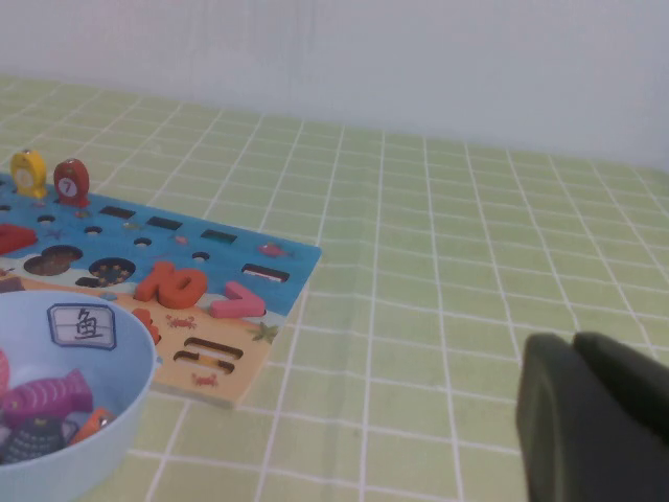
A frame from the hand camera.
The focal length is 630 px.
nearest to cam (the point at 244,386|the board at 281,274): point at 244,386
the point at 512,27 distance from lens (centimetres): 67.5
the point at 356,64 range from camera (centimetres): 70.9
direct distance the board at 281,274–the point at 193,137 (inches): 10.9
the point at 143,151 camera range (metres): 0.625
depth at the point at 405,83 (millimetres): 715
